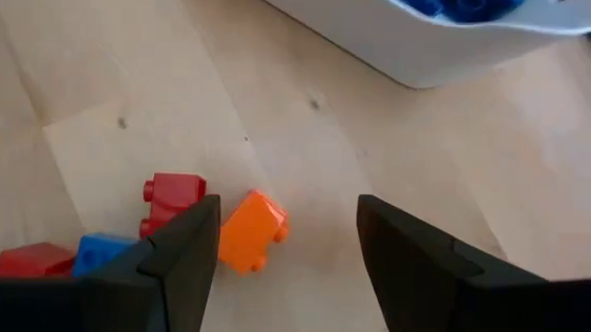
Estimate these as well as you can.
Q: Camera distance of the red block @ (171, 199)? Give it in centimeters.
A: The red block @ (171, 199) sits about 14.3 cm away.
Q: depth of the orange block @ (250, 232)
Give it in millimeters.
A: 143 mm, roughly.
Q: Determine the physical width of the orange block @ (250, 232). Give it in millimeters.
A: I'd estimate 21 mm.
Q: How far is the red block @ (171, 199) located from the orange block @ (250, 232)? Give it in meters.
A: About 0.036 m, straight-line.
